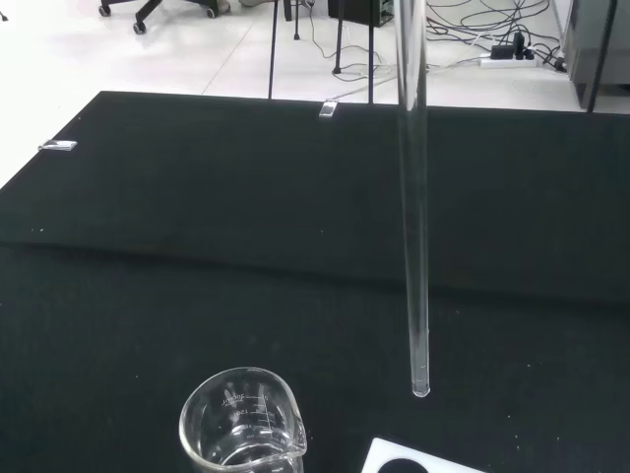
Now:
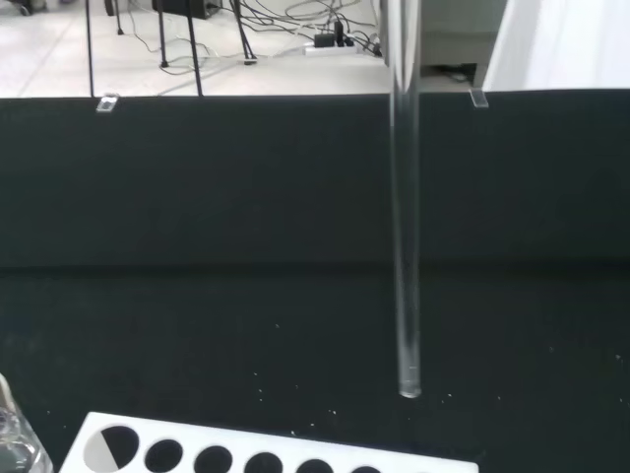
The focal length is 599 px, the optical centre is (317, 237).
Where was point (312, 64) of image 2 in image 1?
[487, 76]
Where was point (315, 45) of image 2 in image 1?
[492, 57]
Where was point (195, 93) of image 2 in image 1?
[365, 100]
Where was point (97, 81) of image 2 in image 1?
[275, 83]
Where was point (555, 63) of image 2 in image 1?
out of view
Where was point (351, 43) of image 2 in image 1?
[531, 56]
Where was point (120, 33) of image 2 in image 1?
[296, 38]
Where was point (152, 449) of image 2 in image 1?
out of view
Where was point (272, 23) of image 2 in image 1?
[446, 32]
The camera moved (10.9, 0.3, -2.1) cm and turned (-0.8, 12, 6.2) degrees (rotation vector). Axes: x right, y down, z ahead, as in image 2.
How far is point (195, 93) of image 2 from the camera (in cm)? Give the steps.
Same point in image 1: (365, 100)
Lens distortion: small
Corrected for the turn = (365, 100) rotated by (0.8, -12, -6.2) degrees = (223, 92)
Shift in x = 223 − 195 = 28 px
Pixels from centre = 223 − 317 = -94 px
Depth = (focal length × move right − pixels from centre × move ahead) / shift = (599 × 10.9 − (-94) × (-2.1)) / 28 = (6529.1 − 197.4) / 28 = 6331.7 / 28 = 226.1 cm
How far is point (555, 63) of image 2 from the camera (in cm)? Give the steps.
Same point in image 1: out of view, so can't triangulate
Depth ≈ 158.6 cm
